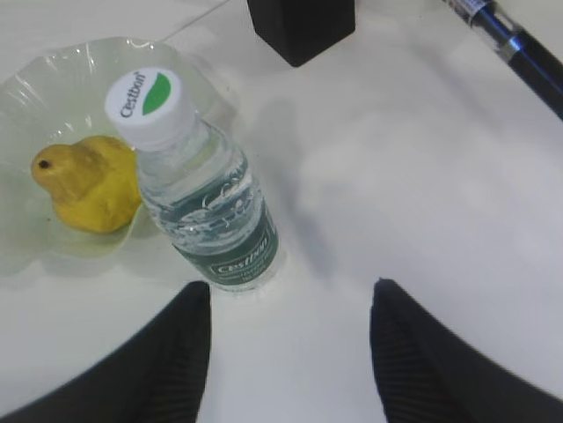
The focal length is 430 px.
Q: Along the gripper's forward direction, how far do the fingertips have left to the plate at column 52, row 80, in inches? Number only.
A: 11.9
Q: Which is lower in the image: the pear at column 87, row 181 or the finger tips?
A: The finger tips.
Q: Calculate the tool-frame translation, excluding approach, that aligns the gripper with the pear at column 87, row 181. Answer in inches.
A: left 5.5 and down 1.0
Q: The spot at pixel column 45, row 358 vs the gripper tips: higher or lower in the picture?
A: Lower.
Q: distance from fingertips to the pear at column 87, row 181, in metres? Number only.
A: 0.232
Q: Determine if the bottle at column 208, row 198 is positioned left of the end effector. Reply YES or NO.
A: YES.
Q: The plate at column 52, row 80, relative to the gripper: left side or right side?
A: left
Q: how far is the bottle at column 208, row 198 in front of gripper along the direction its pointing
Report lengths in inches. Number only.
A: 3.6
